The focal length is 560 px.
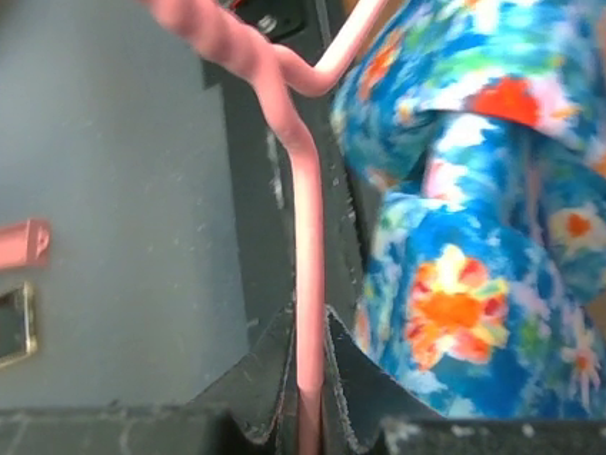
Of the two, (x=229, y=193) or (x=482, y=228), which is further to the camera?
(x=229, y=193)

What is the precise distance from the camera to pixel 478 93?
0.623 feet

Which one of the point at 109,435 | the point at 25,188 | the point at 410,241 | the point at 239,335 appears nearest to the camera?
the point at 109,435

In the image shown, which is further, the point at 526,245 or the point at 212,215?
the point at 212,215

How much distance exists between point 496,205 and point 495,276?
25 millimetres

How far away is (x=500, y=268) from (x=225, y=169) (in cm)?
38.3

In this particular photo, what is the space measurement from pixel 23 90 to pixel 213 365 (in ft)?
1.467

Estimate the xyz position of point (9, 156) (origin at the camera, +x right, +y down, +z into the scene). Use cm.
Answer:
(-35.6, -8.5, 68.8)

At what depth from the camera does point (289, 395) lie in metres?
0.089

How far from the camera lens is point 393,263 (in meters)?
0.196

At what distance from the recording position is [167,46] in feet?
1.954

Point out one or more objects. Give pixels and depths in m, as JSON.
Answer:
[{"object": "skirt", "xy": [505, 180], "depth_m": 0.186}]

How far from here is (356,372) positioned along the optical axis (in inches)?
3.70

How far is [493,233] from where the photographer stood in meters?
0.177

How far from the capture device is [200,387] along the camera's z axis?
1.606ft

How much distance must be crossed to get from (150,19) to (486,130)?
20.54 inches

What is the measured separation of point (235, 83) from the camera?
541 mm

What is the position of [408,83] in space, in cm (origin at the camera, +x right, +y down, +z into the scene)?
(4.0, -5.4, 21.2)
